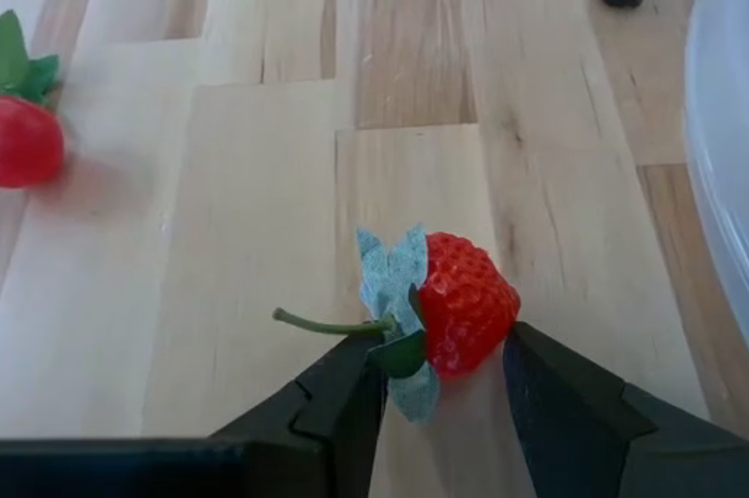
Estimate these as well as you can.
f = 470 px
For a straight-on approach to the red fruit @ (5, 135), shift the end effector 11.8cm left and 4.6cm up.
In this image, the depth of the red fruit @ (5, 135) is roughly 12.4cm.
